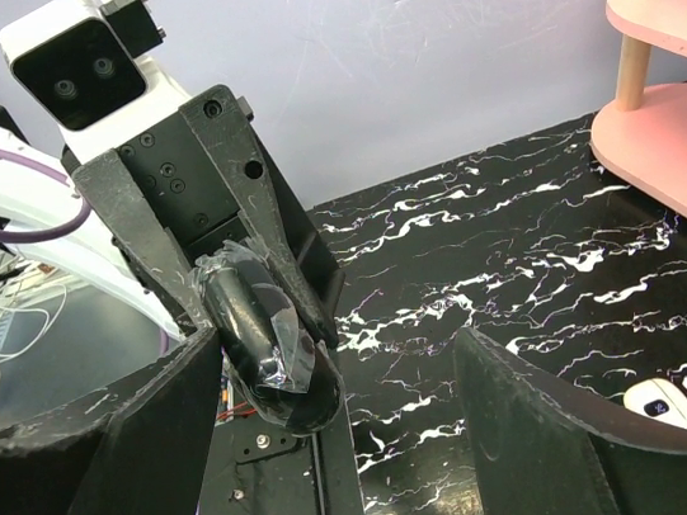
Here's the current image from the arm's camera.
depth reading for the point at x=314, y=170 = 750 millimeters
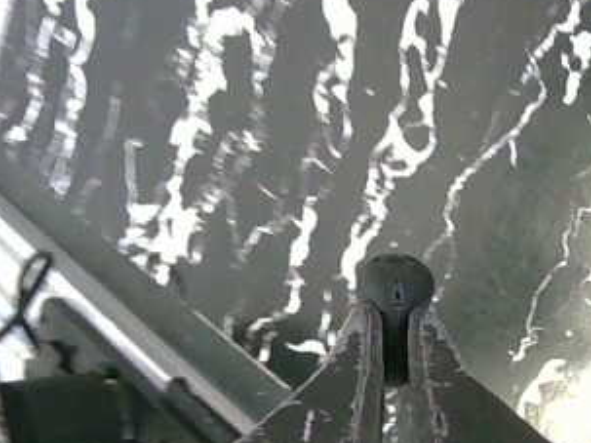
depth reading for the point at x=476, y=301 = 303 millimeters
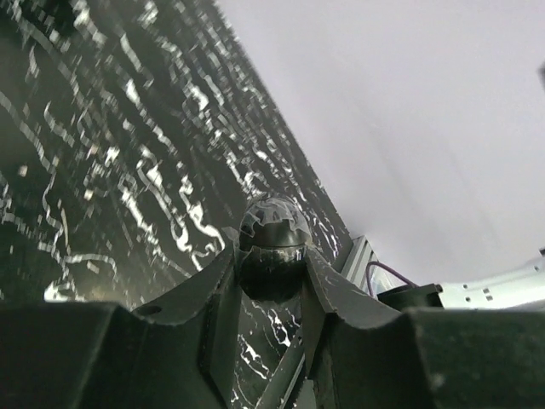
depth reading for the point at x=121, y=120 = 349 millimeters
